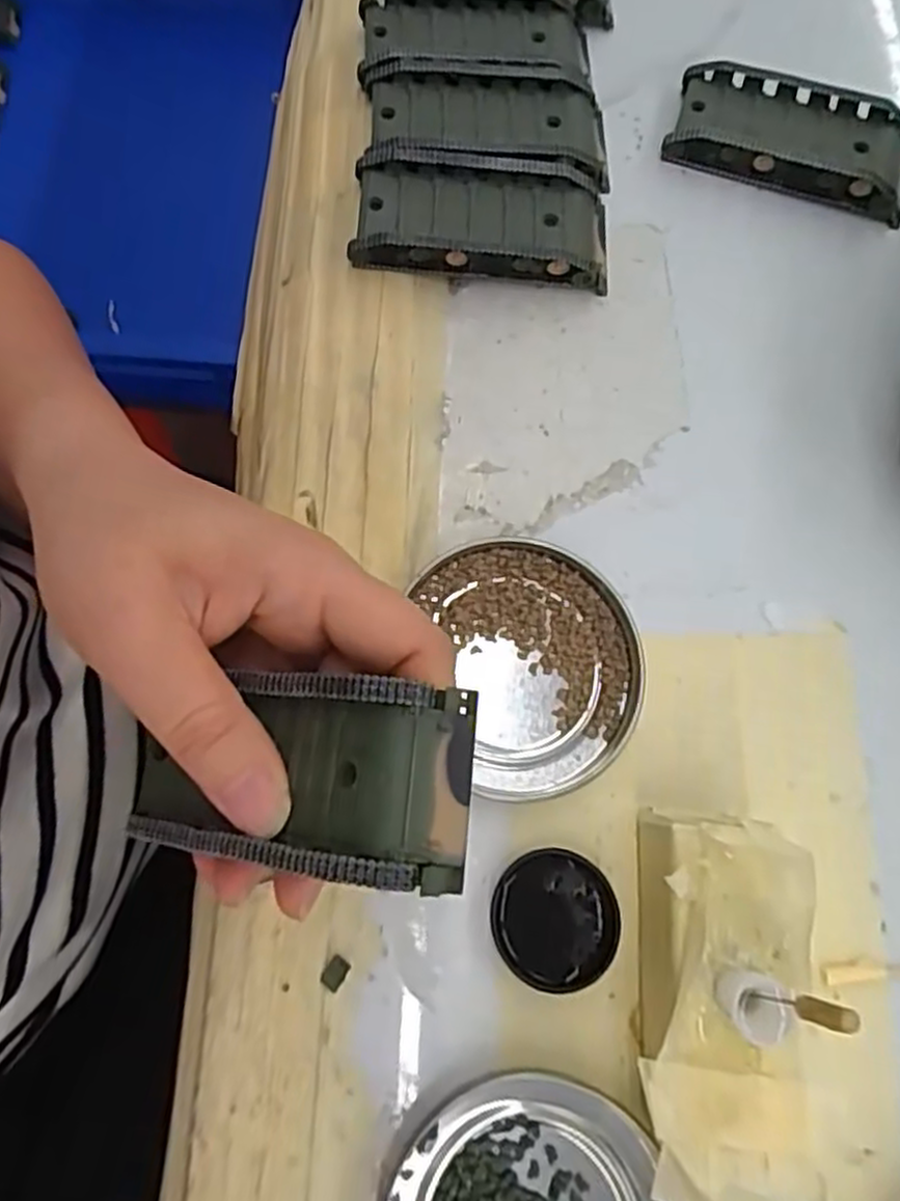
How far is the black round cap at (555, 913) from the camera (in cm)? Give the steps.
Endpoints: (555, 848), (555, 994)
Real span ≈ 4.2 cm
Apparent span = 994 − 848 = 146 px
Focal length ≈ 780 px
Distance from the camera = focal length × real span ÷ apparent span = 780 × 4.2 ÷ 146 = 22.4 cm
